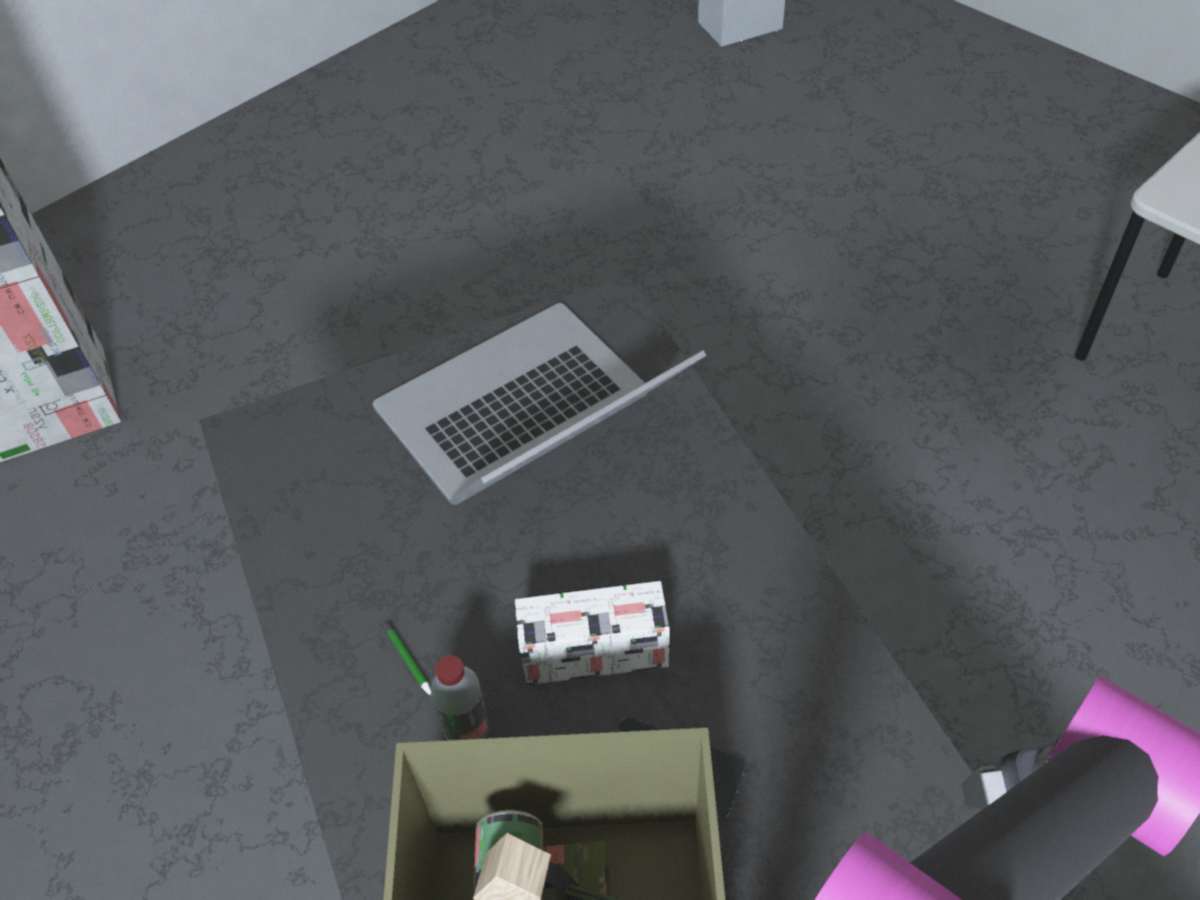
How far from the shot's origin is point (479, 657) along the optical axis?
1.41 meters

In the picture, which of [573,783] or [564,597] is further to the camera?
[564,597]

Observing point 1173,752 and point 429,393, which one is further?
point 429,393

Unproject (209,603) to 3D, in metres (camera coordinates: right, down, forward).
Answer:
(-0.800, 0.314, 2.359)

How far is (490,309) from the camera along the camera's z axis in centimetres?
286.6

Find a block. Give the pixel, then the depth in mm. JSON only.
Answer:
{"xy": [512, 871], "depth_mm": 1031}

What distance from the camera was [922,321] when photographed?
109.44 inches

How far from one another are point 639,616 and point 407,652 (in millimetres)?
297

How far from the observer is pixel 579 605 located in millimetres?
1343

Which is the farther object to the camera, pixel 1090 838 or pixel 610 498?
pixel 610 498

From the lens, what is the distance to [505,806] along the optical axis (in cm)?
122.1

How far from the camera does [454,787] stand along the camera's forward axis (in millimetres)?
1178

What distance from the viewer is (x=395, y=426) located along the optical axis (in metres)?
1.63

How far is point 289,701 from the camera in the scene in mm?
1384

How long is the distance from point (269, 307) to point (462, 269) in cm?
49.4

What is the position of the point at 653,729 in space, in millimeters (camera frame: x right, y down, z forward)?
(62, 324, 1334)

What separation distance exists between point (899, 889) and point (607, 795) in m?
0.69

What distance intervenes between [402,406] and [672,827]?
717 millimetres

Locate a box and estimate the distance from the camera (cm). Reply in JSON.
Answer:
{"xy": [593, 633], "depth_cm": 131.9}
